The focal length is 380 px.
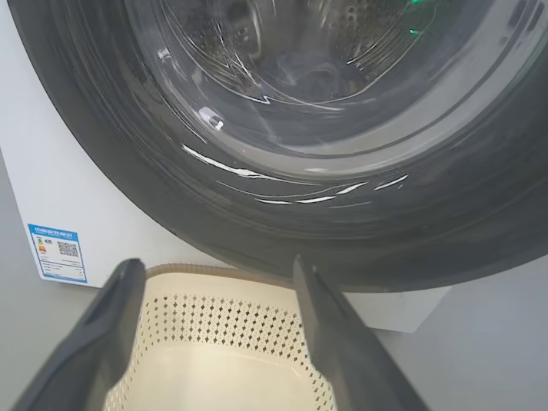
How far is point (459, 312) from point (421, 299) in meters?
0.196

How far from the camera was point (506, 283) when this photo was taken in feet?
2.541

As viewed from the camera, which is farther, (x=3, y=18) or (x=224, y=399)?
(x=224, y=399)

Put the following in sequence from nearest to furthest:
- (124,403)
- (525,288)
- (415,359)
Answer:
(124,403)
(415,359)
(525,288)

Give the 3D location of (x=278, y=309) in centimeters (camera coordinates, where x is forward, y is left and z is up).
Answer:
(48.3, -0.6, -13.4)

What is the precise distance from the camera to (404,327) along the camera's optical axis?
58.4 centimetres

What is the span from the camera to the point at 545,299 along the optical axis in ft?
2.494

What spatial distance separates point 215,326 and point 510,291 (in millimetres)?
590

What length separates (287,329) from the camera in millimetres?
501

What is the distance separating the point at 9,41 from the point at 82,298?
366 millimetres

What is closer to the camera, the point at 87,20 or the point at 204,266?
the point at 87,20

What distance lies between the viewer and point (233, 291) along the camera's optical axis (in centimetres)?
46.8

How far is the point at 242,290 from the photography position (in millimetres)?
467

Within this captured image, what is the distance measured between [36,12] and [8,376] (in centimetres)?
41.7

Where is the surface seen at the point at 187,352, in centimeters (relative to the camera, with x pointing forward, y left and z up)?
(50.3, 11.7, -20.4)

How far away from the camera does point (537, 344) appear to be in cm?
66.2

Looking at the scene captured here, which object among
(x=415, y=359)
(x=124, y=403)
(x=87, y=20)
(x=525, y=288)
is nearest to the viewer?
(x=87, y=20)

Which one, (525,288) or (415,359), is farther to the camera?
(525,288)

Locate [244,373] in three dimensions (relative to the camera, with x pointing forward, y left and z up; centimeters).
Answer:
(50.3, 4.0, -22.8)

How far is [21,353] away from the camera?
442mm

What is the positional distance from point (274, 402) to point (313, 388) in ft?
0.183

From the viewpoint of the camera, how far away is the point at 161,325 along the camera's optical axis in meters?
0.477

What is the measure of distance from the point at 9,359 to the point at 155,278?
8.66 inches
